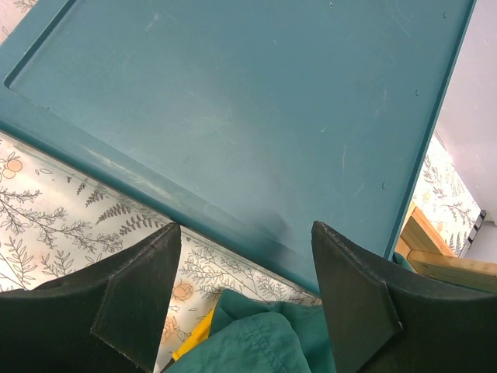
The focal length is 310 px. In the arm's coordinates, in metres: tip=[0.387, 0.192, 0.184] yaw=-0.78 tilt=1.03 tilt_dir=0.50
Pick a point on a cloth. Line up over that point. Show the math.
Cloth: pixel (280, 337)
Spot straight below the gripper: (238, 228)
Error right in the picture ~ 0.073 m
Error up in the picture ~ -0.092 m
Picture right, in the arm's axes = (cos(yaw), sin(yaw)) = (cos(-0.78), sin(-0.78)) = (0.711, -0.703)
Picture up, in the arm's axes = (-sin(yaw), cos(yaw)) = (0.703, 0.711)
Move = error right * picture right + error up * picture up = 0.073 * (0.711, -0.703) + (-0.092) * (0.703, 0.711) = (-0.013, -0.117) m
Target = tip + move = (0.387, 0.192) + (-0.013, -0.117) = (0.374, 0.075) m
Length of the move = sqrt((-0.013)**2 + (-0.117)**2) = 0.118 m
Already lined up (within 0.02 m)? 0.118 >= 0.02, so no
